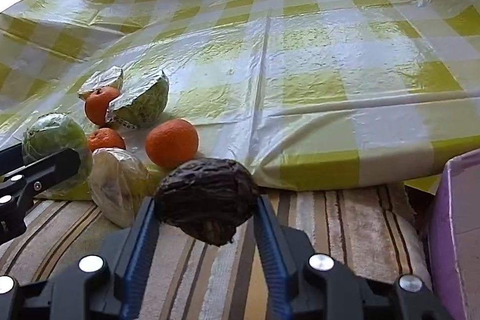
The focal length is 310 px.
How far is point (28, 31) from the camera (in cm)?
52.0
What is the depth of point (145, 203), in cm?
11.0
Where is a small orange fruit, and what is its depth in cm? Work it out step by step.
Location: (171, 143)
Endpoints: (148, 156), (195, 130)
Size in pixels = √((195 − 148)² + (156 − 130)²) = 54 px
Physical size ≈ 4.1 cm
Depth = focal length × physical size ÷ size in pixels = 310 × 4.1 ÷ 54 = 23.5 cm
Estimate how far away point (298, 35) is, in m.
0.360
